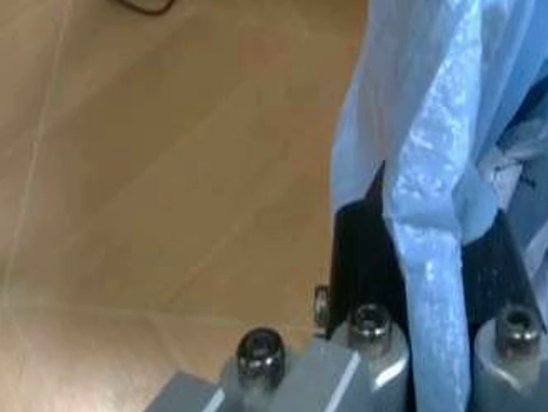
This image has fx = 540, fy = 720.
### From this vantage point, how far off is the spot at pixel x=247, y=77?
about 948 mm

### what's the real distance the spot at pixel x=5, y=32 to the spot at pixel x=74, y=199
about 248 mm

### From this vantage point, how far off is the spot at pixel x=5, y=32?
about 948 mm

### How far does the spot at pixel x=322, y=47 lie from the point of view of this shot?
about 969 mm

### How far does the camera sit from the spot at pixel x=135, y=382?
about 809 mm

